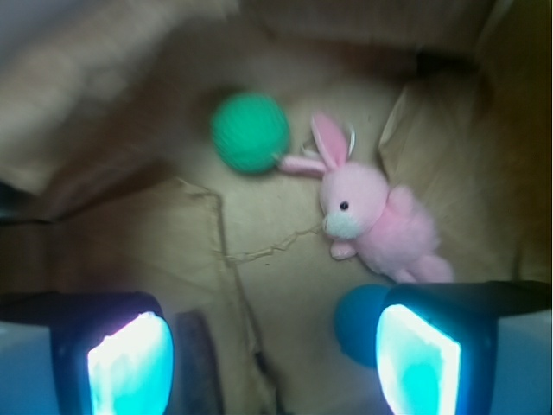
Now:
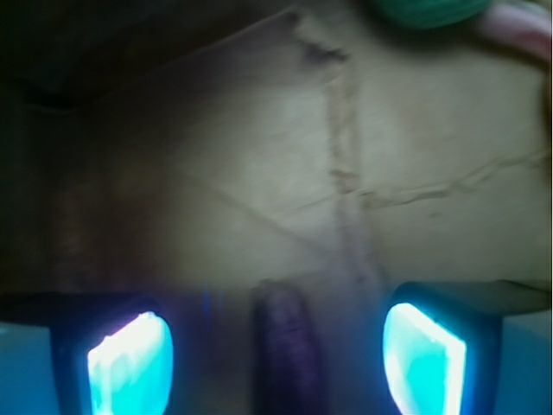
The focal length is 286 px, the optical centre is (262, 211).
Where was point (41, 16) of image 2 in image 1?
[42, 191]
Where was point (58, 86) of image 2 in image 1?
[49, 216]
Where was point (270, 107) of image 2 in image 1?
[175, 217]
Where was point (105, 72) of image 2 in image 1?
[76, 202]
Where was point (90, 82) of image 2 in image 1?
[67, 209]
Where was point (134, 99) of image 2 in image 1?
[95, 215]
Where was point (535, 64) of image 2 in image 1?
[315, 178]
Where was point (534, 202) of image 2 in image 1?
[318, 252]
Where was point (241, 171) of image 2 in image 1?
[163, 252]
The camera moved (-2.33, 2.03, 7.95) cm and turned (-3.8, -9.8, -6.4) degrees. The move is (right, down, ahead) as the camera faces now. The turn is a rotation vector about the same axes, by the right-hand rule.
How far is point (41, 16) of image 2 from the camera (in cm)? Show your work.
In image 1: (42, 191)
Lens distortion: too large to triangulate
Depth by eye ≈ 6.3 cm
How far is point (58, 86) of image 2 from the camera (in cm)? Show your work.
In image 1: (49, 216)
Lens distortion: too large to triangulate
Depth by eye ≈ 8.3 cm
